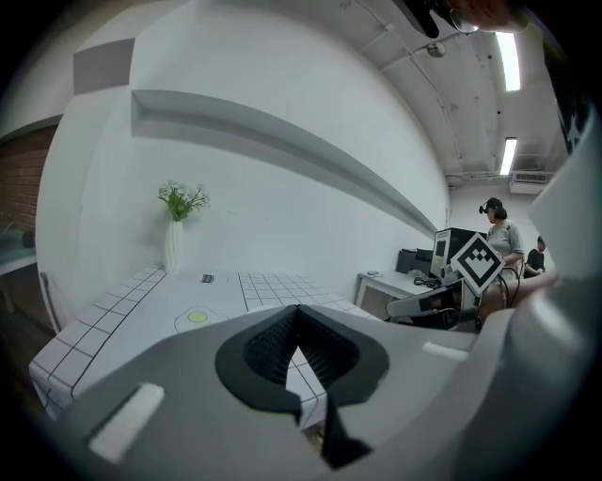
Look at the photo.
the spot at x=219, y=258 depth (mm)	564
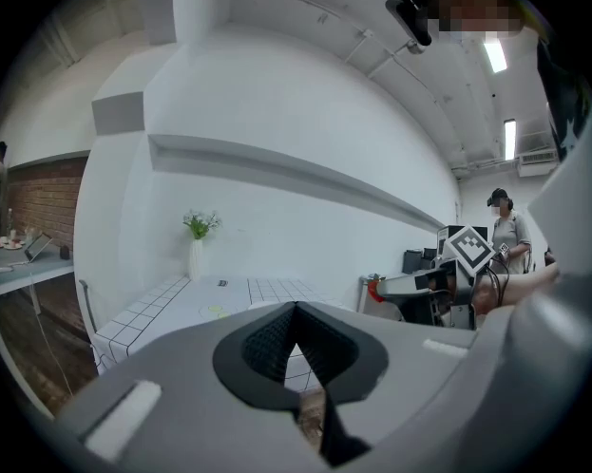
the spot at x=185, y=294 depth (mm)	448
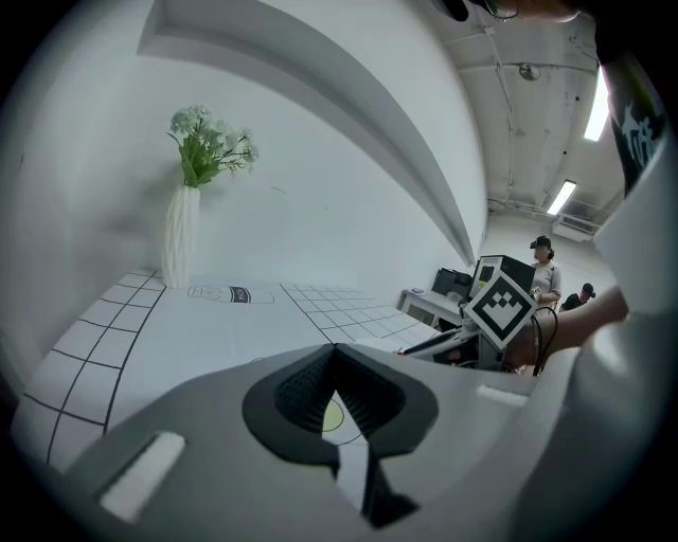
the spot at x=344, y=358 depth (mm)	92
